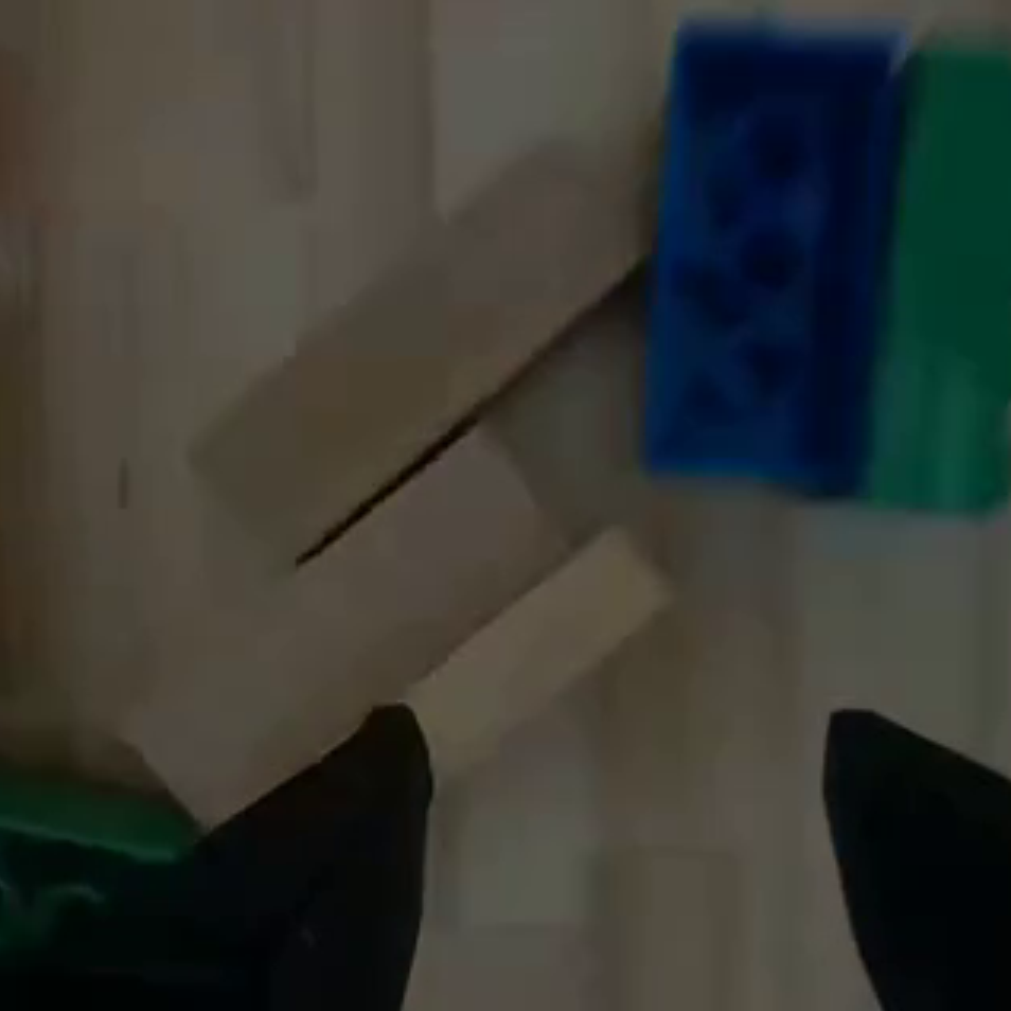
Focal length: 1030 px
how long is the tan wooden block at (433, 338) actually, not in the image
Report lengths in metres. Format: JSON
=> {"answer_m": 0.087}
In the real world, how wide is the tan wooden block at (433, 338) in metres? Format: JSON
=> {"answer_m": 0.024}
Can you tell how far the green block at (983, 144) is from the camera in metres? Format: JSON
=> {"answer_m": 0.137}
